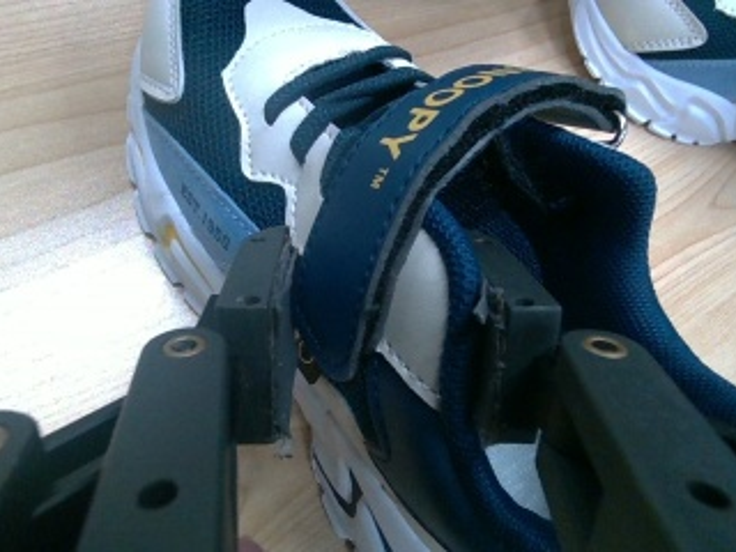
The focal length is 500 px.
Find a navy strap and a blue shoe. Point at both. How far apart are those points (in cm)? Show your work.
Navy strap: at (419, 143), depth ≈ 8.4 cm
Blue shoe: at (714, 63), depth ≈ 22.0 cm
Gap in the image plane ≈ 17.1 cm
Depth gap = 22.0 − 8.4 = 13.6 cm
Straight-line distance = √(gap in the image plane² + depth gap²) = √(17.1² + 13.6²) = 21.8 cm
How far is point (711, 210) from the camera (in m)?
0.247
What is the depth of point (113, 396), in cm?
14.1
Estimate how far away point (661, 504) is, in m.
0.046
